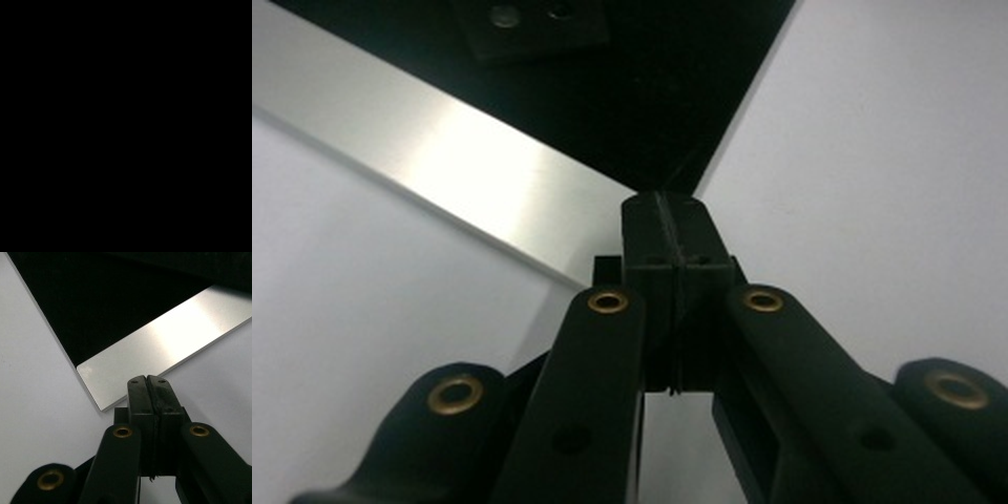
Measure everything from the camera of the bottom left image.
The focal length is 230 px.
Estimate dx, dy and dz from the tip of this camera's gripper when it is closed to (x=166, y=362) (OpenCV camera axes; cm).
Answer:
(1.3, -1.5, 1.5)

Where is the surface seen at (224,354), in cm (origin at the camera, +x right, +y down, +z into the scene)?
(5.6, -1.3, 12.9)

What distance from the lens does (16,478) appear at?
120 millimetres

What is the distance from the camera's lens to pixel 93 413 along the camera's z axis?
125 millimetres

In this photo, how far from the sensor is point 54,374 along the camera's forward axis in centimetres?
13.2

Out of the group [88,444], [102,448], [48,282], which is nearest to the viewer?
[102,448]

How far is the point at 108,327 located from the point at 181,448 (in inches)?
3.37

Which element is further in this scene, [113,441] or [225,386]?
[225,386]

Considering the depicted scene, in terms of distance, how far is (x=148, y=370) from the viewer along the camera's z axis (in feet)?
0.418

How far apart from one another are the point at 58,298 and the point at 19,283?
3.2 centimetres

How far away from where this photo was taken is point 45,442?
123 millimetres

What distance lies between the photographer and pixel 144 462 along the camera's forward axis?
3.05 inches

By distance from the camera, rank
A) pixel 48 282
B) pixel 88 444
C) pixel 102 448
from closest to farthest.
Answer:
pixel 102 448
pixel 88 444
pixel 48 282

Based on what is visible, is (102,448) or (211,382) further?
(211,382)

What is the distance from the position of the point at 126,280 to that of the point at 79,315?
0.119 ft

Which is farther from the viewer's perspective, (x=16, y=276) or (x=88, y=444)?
(x=16, y=276)

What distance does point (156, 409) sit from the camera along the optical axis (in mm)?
79

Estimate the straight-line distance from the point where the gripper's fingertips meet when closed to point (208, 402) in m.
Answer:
0.038

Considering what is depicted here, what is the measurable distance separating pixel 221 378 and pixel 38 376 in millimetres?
104

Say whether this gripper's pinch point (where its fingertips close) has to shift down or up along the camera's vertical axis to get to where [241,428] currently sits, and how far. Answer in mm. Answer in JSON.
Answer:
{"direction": "down", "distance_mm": 20}

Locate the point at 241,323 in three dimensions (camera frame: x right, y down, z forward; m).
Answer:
(0.067, -0.031, 0.132)

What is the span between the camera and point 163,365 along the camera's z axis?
127 mm

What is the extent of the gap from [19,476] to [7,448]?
0.016 metres

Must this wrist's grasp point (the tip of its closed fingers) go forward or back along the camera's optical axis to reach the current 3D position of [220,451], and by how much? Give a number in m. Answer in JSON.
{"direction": "back", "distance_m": 0.052}

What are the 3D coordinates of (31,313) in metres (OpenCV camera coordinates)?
(-0.058, -0.040, 0.142)

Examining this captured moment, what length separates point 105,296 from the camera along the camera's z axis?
0.138 meters

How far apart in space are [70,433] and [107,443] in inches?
2.55
